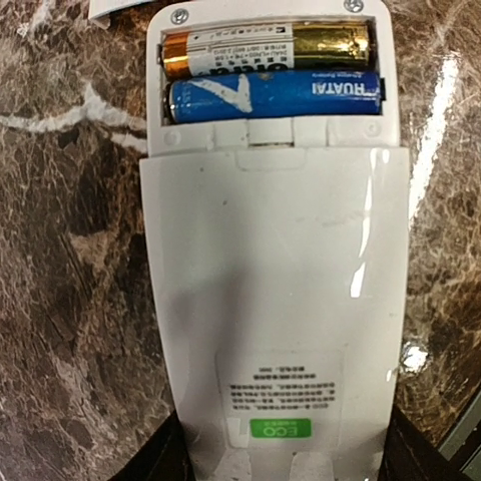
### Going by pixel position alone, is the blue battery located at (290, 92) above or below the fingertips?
above

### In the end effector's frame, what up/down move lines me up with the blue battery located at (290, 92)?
88 mm up

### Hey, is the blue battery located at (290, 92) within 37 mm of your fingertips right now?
no

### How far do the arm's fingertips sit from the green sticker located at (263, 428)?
20 mm

